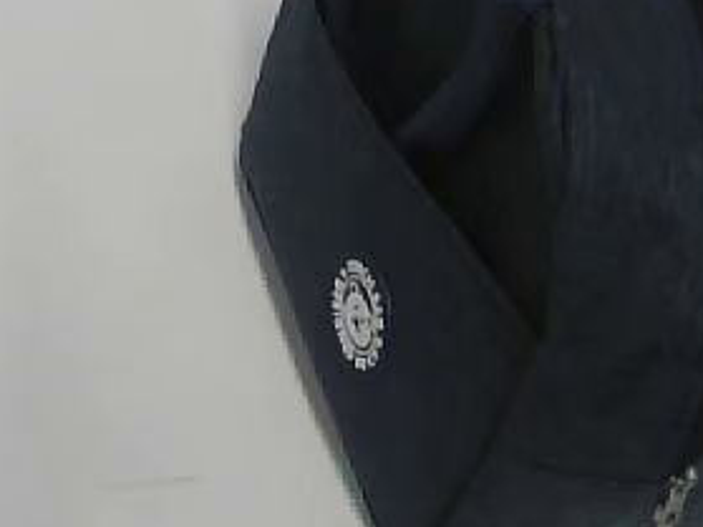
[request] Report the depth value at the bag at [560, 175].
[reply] 26.9 cm
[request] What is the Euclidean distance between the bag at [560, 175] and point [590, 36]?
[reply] 3.4 cm
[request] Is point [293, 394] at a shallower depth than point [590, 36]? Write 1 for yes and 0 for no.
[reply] 0
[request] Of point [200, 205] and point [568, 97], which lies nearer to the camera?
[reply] point [568, 97]
